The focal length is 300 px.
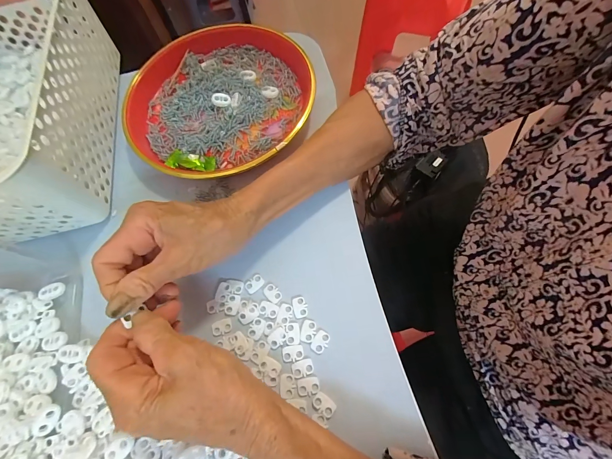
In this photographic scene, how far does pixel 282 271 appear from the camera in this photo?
282mm

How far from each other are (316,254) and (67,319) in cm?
25.1

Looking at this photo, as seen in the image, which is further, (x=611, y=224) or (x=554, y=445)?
(x=554, y=445)

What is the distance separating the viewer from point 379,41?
1242 mm

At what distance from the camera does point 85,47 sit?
1.109ft

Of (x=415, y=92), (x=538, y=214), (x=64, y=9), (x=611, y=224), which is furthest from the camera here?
(x=64, y=9)

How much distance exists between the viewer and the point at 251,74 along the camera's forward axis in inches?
14.59

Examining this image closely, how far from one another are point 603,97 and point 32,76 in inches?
22.74

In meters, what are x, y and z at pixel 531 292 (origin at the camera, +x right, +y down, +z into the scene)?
(0.209, 0.058, 0.274)

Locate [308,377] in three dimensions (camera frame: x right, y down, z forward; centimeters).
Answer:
(0.2, 12.2, 24.3)

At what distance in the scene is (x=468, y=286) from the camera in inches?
13.39

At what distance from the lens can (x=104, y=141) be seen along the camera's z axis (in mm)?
341

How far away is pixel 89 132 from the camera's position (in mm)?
315

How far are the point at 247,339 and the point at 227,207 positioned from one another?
0.117 meters

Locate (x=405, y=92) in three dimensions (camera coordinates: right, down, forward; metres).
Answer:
(0.091, -0.126, 0.270)

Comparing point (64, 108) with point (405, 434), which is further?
point (64, 108)

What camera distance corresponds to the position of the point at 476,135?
304mm

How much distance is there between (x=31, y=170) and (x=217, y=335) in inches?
7.84

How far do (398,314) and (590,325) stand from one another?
297mm

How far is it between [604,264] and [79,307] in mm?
440

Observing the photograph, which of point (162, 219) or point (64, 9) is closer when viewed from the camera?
point (162, 219)

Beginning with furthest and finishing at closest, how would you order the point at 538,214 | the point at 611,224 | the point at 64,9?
1. the point at 64,9
2. the point at 538,214
3. the point at 611,224

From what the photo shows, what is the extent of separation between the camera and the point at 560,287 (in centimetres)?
24.1
